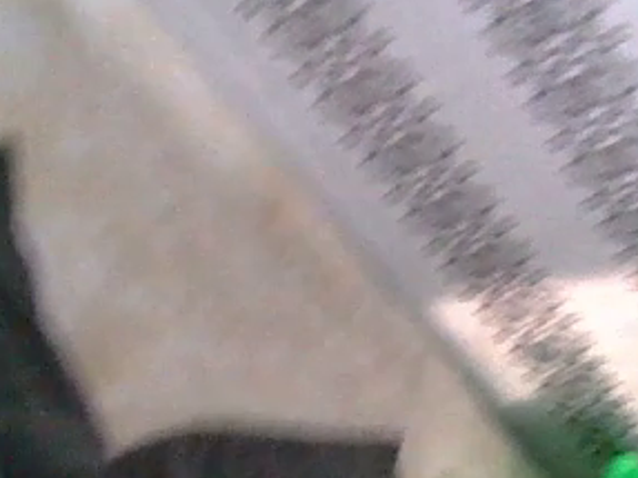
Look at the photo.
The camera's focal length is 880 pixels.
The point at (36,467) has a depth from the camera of 15.0 inches.
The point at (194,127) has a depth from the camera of 22.3 inches.
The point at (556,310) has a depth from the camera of 28.1 inches.
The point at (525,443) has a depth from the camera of 32.8 inches.
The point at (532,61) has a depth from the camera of 21.8 inches.
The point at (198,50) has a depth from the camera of 23.2 inches.
